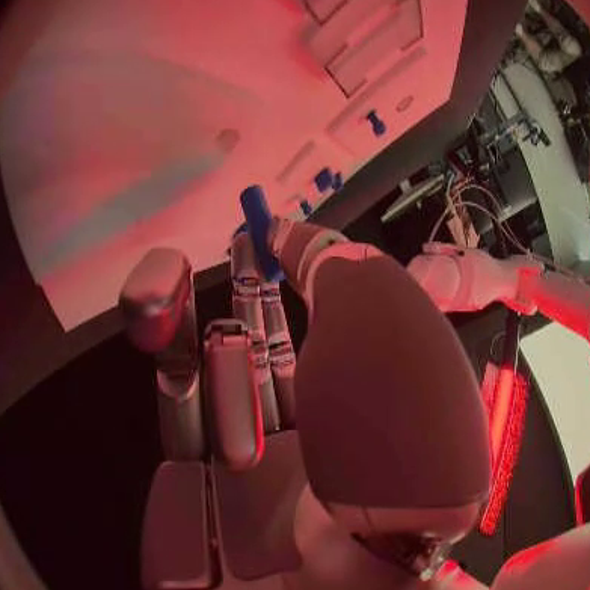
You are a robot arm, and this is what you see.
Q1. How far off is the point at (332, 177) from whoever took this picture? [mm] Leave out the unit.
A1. 228

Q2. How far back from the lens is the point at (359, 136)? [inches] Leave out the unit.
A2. 7.9

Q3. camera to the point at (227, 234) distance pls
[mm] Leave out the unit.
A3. 244

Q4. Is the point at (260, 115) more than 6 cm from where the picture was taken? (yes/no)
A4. yes

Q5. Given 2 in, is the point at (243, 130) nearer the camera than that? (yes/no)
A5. no

